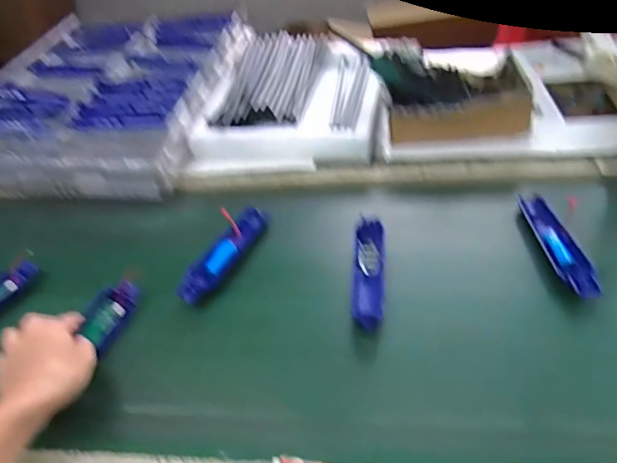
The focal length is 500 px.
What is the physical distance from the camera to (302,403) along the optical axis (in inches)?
21.70

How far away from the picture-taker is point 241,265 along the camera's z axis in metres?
0.617

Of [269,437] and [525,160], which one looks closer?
[269,437]

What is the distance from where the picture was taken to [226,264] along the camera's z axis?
2.009ft

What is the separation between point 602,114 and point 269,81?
54.5 centimetres

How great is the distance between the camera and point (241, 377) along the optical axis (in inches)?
20.99

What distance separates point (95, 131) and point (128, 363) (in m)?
0.462

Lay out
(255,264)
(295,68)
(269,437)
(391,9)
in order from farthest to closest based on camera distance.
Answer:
(391,9) > (295,68) > (255,264) > (269,437)

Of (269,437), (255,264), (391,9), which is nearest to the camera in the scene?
(269,437)

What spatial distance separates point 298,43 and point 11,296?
0.681 metres

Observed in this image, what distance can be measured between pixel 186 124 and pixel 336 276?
0.354 metres

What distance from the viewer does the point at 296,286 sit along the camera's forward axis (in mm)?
613

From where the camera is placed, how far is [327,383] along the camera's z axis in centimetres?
56.5

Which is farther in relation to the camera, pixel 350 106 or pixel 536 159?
pixel 350 106

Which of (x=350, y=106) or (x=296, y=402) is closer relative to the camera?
(x=296, y=402)

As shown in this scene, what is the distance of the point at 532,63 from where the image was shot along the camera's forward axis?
924mm

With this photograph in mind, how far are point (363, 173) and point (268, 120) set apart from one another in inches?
7.54

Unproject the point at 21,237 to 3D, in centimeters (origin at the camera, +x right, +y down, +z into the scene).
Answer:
(-45.6, 1.0, 79.7)

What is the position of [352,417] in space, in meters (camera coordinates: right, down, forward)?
(0.049, 0.208, 0.560)

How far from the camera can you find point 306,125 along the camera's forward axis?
0.817 m

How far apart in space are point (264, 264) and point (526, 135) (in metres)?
0.422

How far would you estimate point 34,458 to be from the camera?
1.418ft

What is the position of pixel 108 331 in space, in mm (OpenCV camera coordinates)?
(-222, 111, 554)
